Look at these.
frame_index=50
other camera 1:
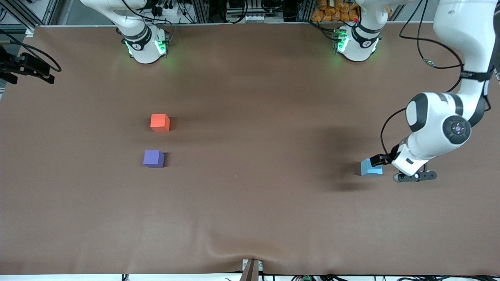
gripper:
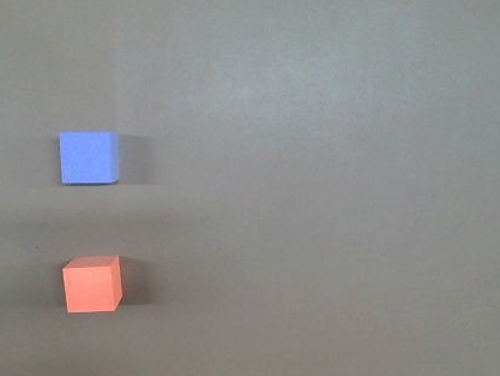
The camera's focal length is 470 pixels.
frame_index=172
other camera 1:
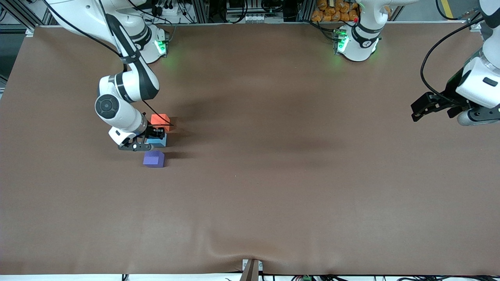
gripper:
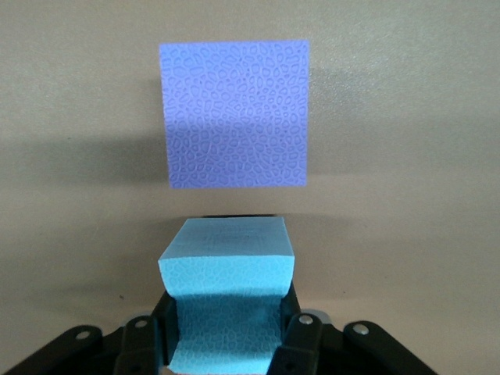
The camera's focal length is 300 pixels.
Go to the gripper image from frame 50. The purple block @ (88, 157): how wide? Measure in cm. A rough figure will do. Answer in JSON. {"value_cm": 7}
